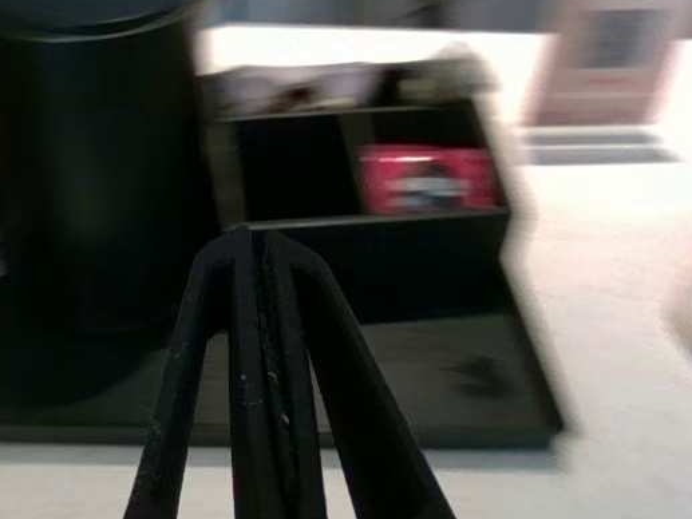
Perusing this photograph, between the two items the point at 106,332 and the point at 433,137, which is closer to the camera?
the point at 106,332

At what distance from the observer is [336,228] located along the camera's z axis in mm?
486

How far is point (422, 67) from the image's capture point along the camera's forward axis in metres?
0.575

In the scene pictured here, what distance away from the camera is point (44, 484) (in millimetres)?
409

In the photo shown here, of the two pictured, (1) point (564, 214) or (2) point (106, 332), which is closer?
(2) point (106, 332)

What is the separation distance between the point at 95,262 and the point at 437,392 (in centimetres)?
19.7

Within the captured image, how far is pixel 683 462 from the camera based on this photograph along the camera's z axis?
0.467m

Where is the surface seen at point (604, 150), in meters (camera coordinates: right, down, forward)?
(0.178, -0.076, 0.663)

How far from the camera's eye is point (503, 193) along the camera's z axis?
524 millimetres

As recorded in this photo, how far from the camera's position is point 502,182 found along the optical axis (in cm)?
53.1

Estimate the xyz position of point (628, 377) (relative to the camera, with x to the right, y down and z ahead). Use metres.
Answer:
(0.151, 0.066, 0.506)

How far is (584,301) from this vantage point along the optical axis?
548 millimetres

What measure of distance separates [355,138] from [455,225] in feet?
0.297

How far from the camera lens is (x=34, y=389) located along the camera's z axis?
44.9 cm

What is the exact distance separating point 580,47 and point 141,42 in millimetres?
361

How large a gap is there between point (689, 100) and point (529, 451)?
1.233 ft

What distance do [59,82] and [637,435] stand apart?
1.119ft

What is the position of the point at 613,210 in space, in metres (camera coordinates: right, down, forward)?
(0.172, -0.031, 0.615)

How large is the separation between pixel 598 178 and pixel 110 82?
14.68 inches

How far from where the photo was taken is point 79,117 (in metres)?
0.397
